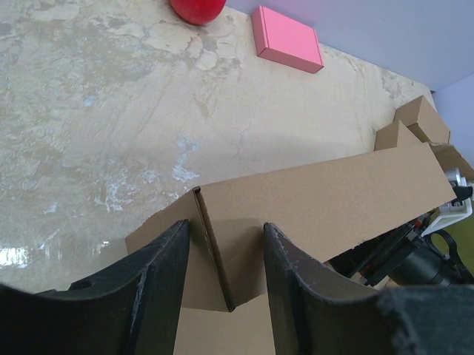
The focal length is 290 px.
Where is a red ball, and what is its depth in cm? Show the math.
Location: (195, 11)
Edge pixels: (176, 12), (220, 12)
Size in pixels = 220 - 176 = 44 px
Actual size: about 5.8 cm
Distance from the camera = focal length * actual size / size in pixels = 290 * 5.8 / 44 = 38.2 cm
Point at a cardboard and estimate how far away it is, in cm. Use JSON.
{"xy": [417, 114], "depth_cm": 58.0}
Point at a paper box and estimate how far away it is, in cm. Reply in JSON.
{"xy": [286, 42], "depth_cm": 47.1}
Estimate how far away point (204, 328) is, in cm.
29.8
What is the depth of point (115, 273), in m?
0.082
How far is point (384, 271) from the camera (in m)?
0.311
